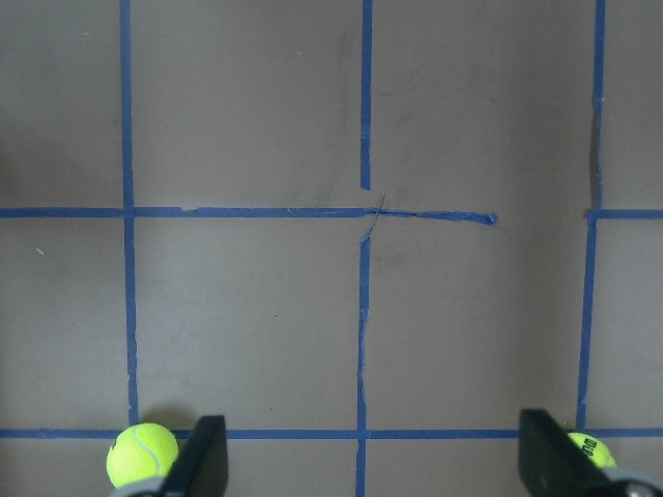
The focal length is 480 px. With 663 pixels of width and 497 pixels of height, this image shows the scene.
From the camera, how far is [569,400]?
515 millimetres

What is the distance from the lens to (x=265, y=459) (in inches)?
20.29

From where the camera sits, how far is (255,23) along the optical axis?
48.0cm

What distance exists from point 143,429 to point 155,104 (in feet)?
1.069

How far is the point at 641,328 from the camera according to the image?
0.510 metres

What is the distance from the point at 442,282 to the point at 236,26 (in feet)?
1.095

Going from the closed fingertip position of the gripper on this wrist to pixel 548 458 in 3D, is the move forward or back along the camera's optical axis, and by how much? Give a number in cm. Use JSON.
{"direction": "back", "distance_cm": 3.5}

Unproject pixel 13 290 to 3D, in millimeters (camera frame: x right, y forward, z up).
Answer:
(-331, 498, -42)

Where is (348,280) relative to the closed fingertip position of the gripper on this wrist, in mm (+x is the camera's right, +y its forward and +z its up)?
(4, 342, 27)

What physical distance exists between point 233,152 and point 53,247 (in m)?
0.211

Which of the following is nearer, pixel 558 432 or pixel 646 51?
pixel 558 432

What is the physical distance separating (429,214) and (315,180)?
0.123 m

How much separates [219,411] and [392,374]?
0.616 ft

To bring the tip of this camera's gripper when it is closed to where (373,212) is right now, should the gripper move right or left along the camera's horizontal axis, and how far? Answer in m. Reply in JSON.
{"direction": "right", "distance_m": 0.030}

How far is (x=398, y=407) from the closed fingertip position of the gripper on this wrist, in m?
0.374

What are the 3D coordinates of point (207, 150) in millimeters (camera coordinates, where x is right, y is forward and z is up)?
(-127, 490, 101)

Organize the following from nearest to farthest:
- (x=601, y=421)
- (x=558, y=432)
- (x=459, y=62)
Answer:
(x=558, y=432)
(x=459, y=62)
(x=601, y=421)

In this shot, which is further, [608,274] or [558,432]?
[608,274]

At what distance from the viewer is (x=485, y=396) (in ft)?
1.684

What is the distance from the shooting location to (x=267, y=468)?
1.694ft

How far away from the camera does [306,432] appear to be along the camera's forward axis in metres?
0.514

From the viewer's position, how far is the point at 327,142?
1.610 ft

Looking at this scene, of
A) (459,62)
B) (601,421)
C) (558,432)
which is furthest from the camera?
(601,421)

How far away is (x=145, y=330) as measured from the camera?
50.3cm

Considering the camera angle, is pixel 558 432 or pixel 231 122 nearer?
pixel 558 432

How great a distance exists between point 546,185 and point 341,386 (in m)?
0.300

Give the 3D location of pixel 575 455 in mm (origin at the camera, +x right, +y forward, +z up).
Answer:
(59, 117, -50)
